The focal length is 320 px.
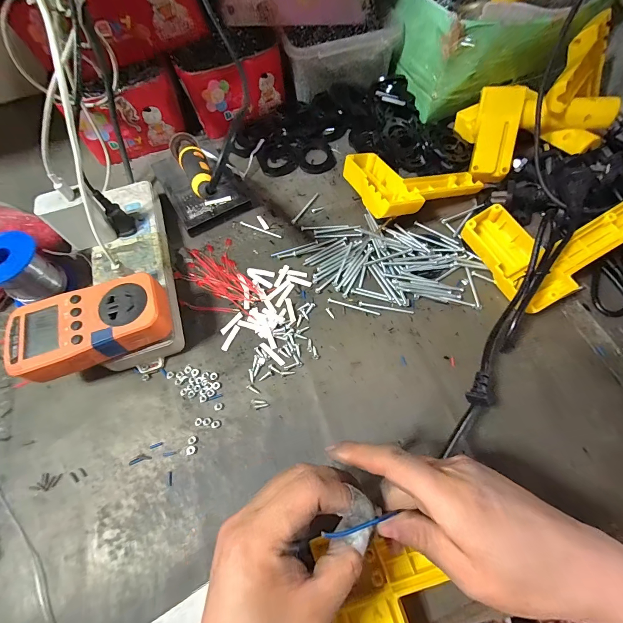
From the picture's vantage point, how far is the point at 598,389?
0.297 meters

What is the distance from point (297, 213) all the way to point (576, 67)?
1.155ft

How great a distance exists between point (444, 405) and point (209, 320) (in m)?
0.248

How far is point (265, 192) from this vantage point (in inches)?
16.59

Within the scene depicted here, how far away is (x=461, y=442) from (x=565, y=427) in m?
0.099

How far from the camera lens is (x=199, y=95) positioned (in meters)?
0.417

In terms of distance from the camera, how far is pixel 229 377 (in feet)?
1.031

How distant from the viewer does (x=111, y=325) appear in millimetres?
271

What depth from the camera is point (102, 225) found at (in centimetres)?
33.7

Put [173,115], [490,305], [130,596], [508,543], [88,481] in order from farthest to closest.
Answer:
[173,115] > [490,305] > [88,481] > [130,596] > [508,543]

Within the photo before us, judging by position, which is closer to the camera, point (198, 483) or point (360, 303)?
point (198, 483)

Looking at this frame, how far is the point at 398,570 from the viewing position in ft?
0.742

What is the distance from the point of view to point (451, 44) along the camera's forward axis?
0.384 m

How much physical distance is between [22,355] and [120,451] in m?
0.115

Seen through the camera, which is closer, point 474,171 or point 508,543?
point 508,543

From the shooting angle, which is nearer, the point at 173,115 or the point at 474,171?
the point at 474,171

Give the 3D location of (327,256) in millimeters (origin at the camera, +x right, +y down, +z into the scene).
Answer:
(18, -63, 368)

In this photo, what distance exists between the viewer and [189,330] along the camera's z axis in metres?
0.337

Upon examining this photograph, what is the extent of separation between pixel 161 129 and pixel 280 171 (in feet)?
0.571

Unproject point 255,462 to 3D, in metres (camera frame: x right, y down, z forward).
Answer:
(-0.049, 0.132, 0.278)

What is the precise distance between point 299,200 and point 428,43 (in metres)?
0.254

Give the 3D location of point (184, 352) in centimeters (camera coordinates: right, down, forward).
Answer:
(-13.1, 4.2, 32.8)

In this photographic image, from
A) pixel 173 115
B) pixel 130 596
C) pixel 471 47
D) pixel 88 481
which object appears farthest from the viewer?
pixel 173 115
